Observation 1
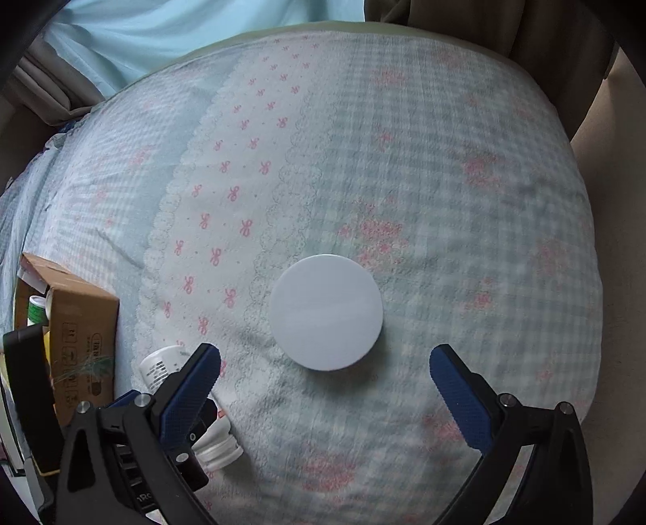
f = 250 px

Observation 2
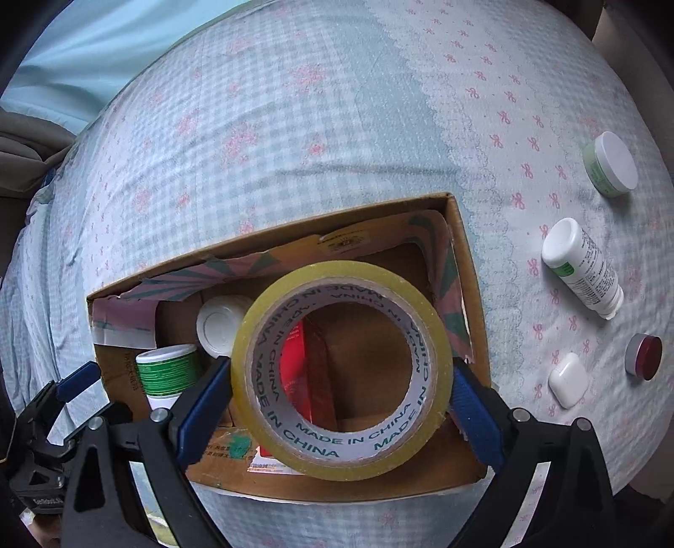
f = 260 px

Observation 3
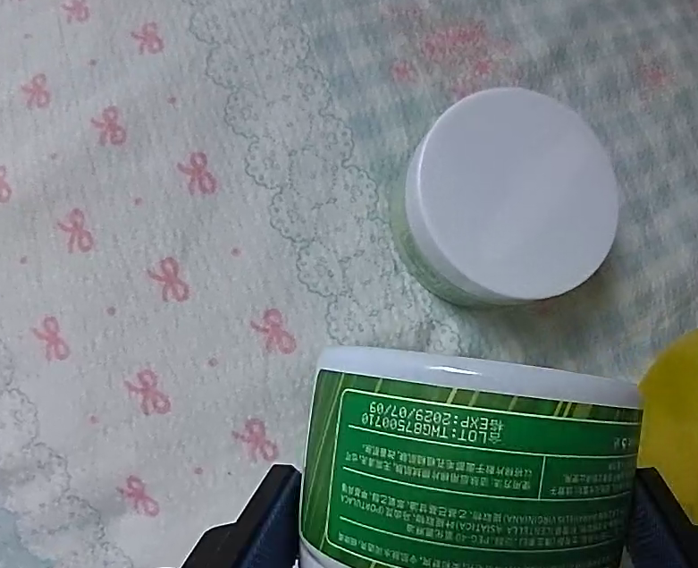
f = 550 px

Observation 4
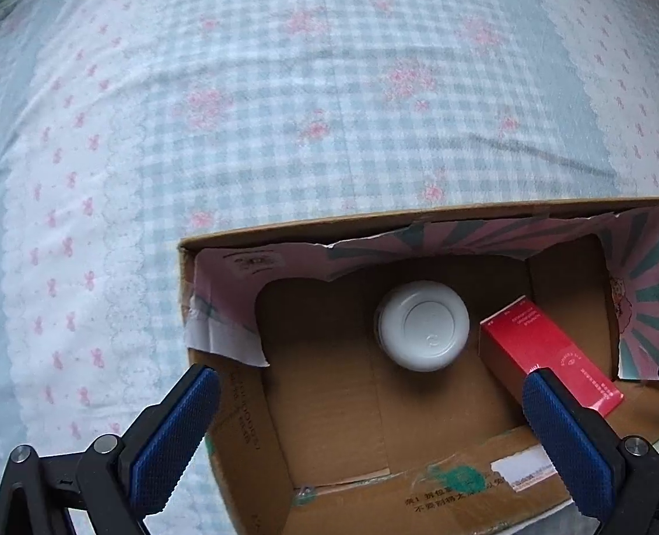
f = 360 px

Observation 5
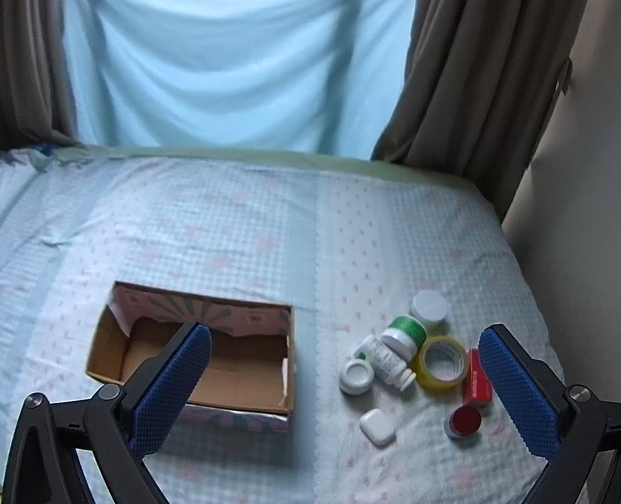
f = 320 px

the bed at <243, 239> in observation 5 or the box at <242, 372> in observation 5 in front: the box
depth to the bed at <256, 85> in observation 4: 26.0cm
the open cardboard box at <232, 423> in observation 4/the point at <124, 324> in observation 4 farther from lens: the point at <124, 324> in observation 4
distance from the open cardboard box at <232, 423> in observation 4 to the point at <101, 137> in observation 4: 25.9cm
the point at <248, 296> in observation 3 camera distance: 18.3cm
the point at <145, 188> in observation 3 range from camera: 18.2cm
